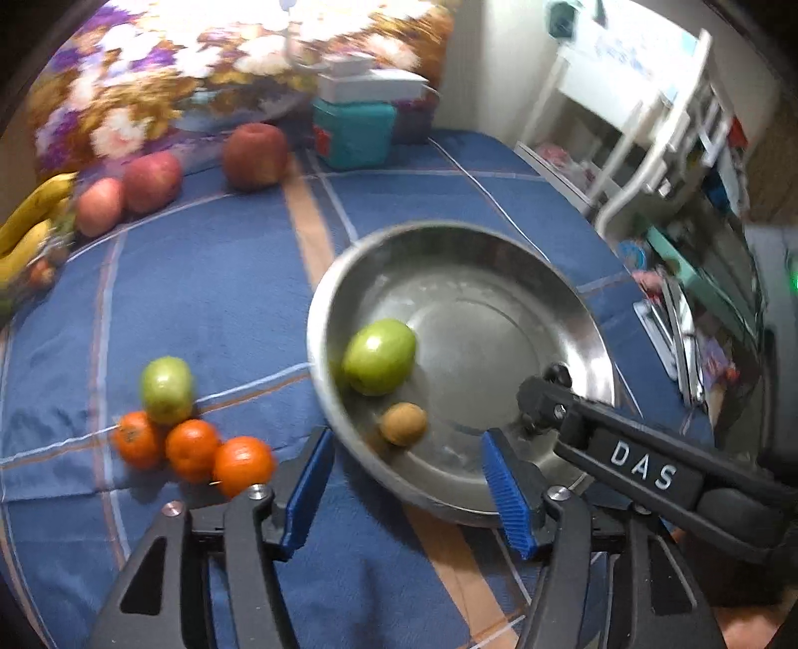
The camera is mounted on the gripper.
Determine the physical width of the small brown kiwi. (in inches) ~1.1 in
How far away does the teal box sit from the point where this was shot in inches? ~10.6 in
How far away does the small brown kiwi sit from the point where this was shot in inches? ~6.6 in
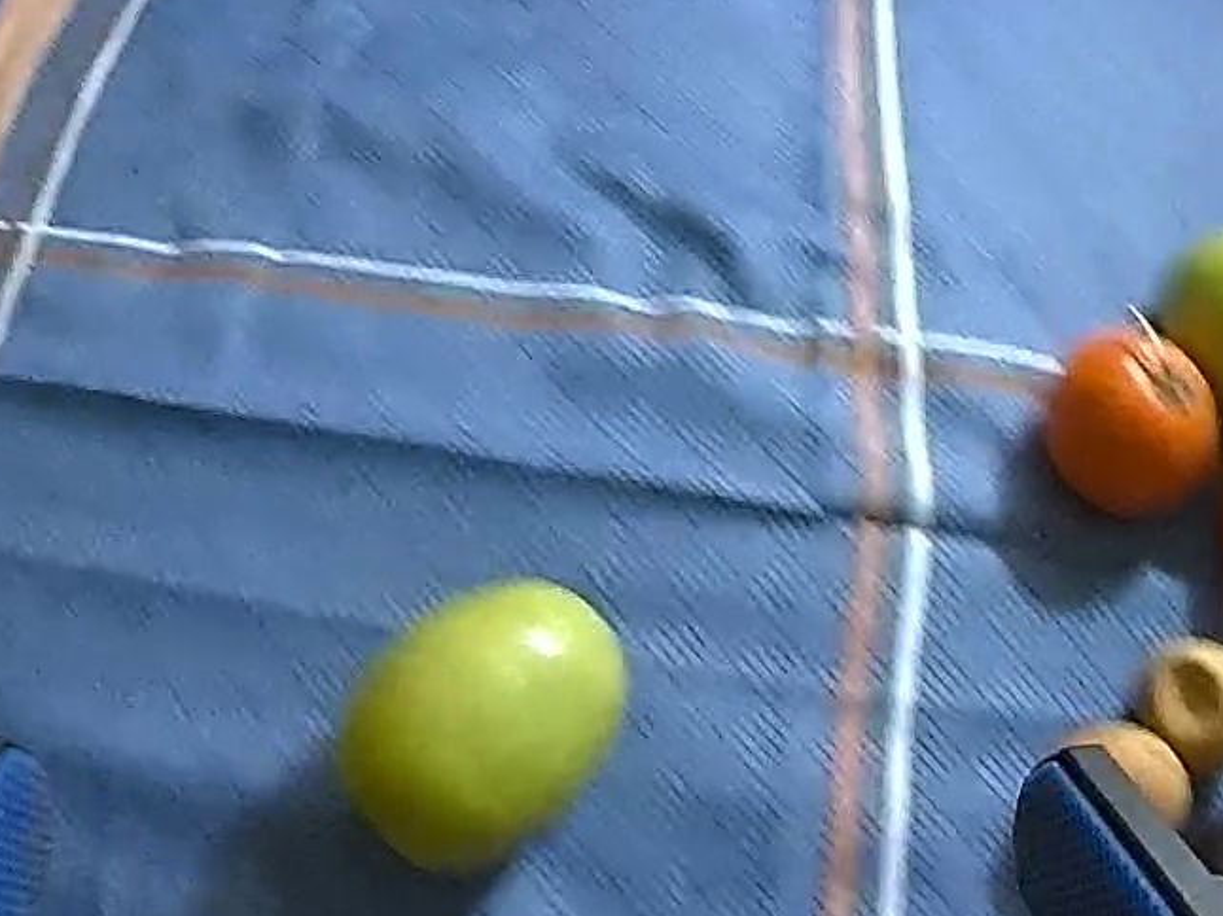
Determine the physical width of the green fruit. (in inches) ~2.0 in
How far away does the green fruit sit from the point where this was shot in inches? ~6.5 in
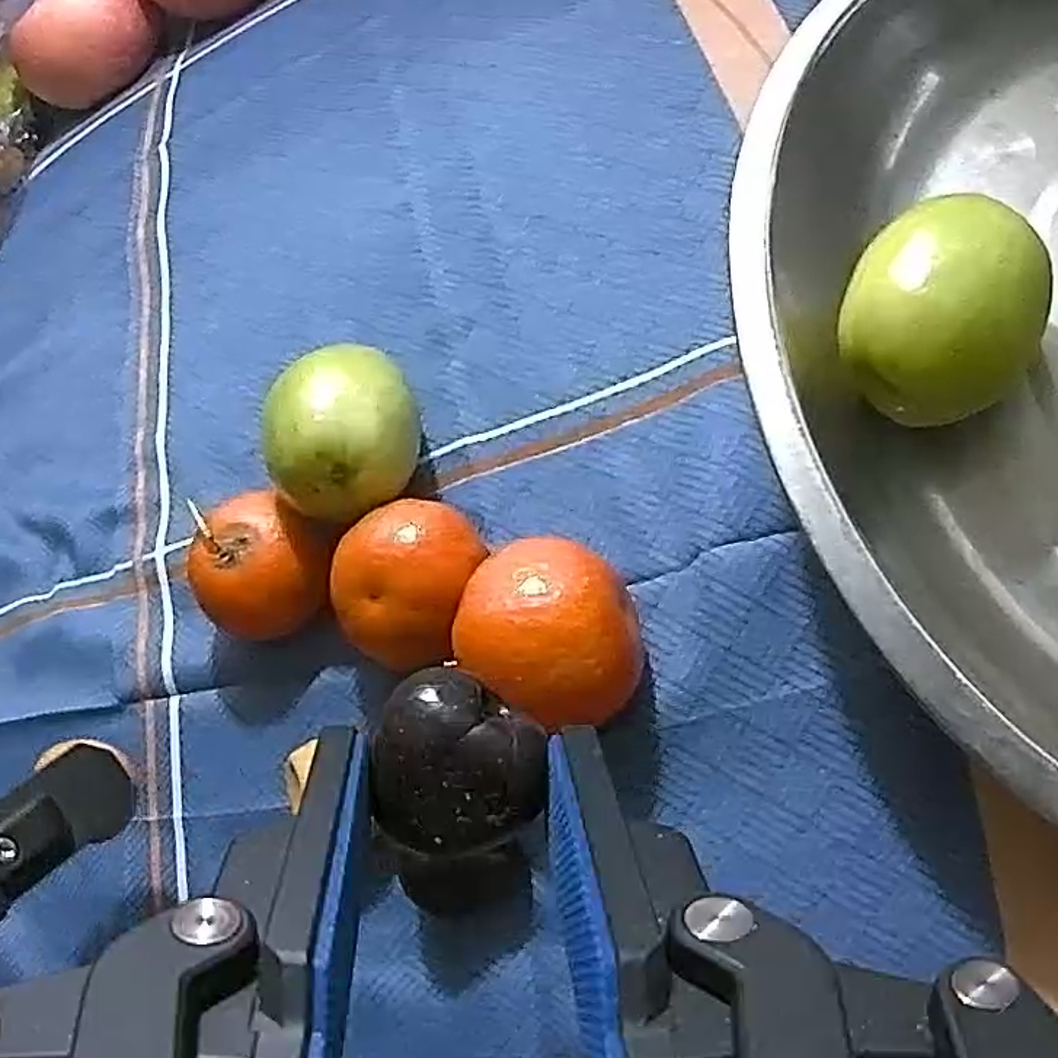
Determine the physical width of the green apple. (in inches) ~1.4 in
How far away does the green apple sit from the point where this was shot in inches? ~7.5 in
